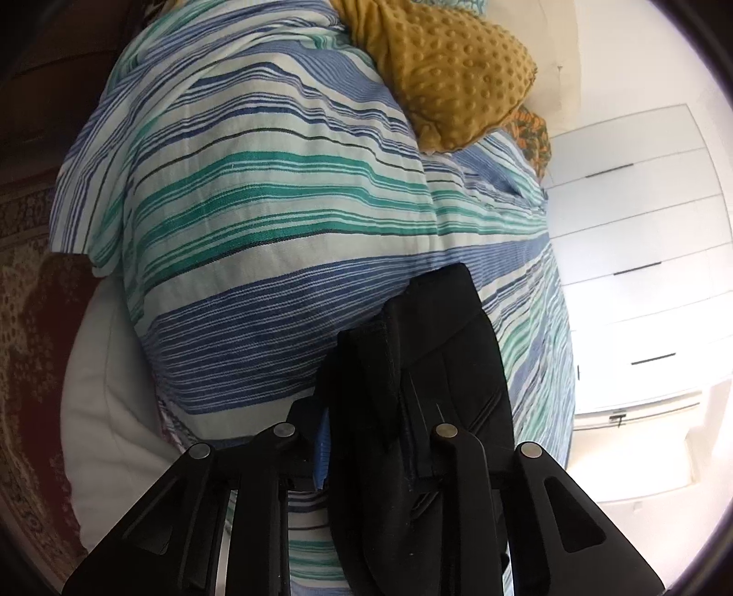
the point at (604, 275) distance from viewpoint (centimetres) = 164.5
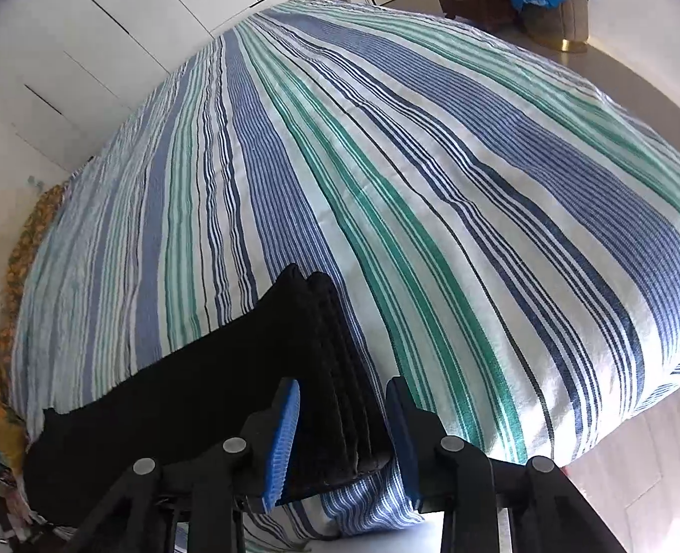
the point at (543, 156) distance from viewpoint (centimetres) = 17.1
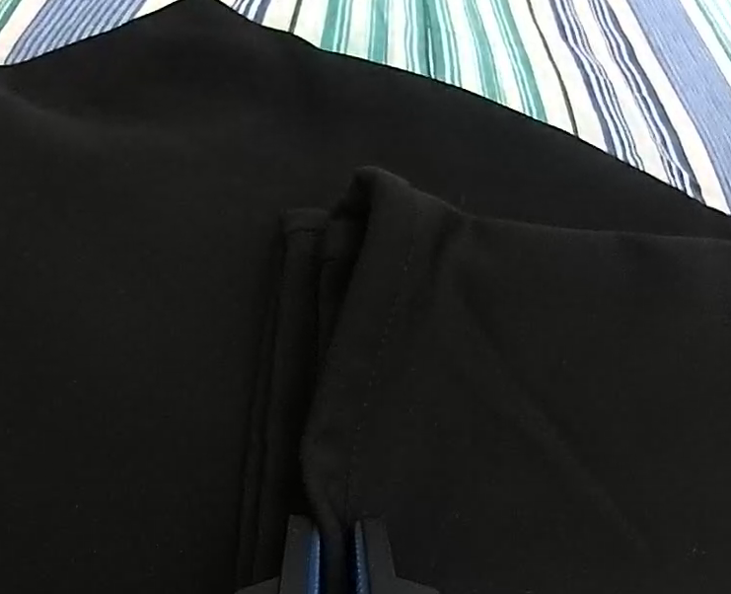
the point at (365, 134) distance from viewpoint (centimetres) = 16.2
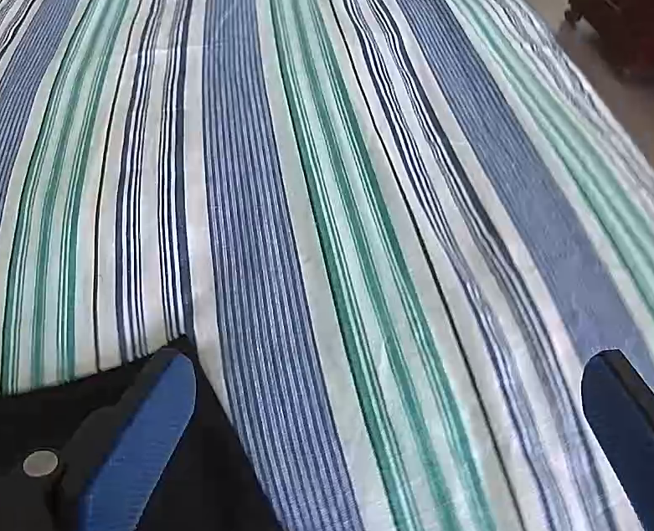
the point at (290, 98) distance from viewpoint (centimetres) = 40.7
